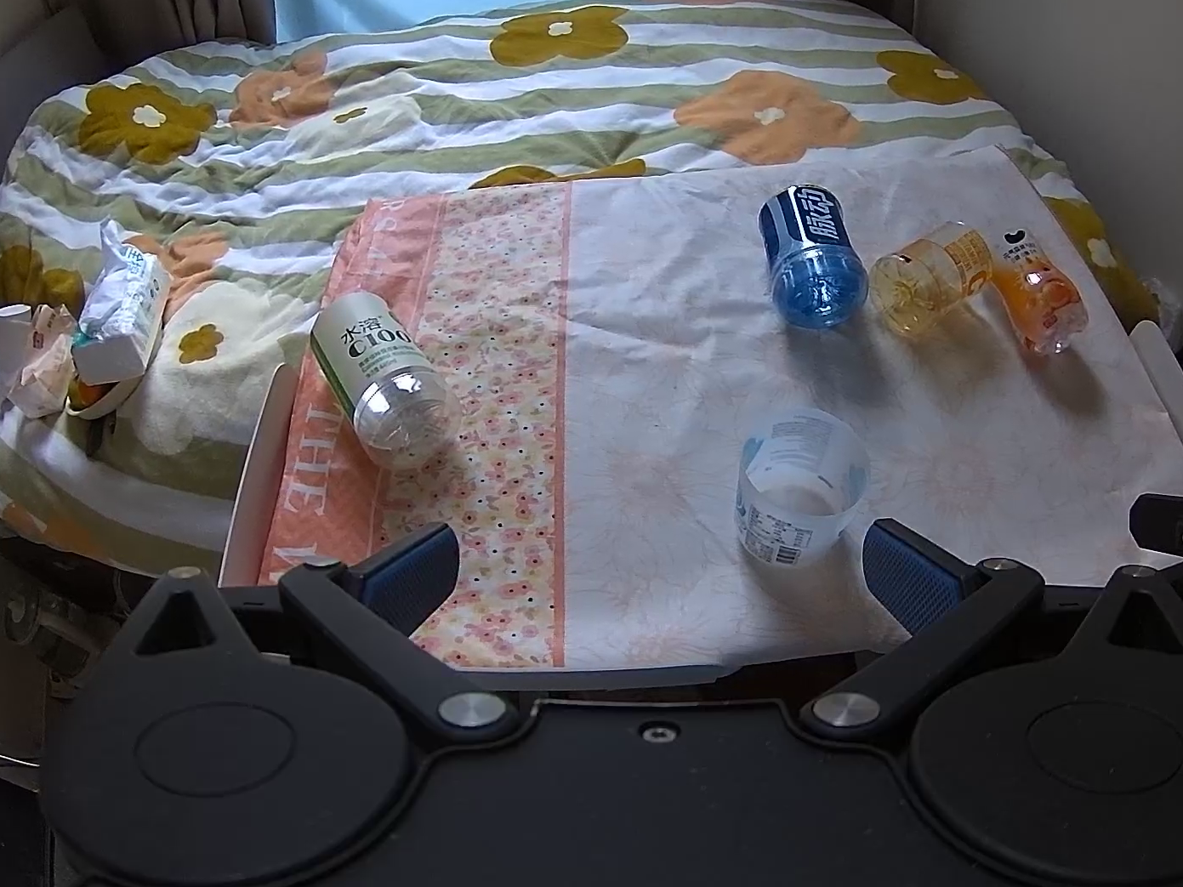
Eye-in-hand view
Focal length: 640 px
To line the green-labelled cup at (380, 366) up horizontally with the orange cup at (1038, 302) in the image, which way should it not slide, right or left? left
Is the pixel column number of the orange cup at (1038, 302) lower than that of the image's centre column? no
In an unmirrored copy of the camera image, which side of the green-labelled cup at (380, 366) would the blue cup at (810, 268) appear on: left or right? right
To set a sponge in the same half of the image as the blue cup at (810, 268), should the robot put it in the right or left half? right
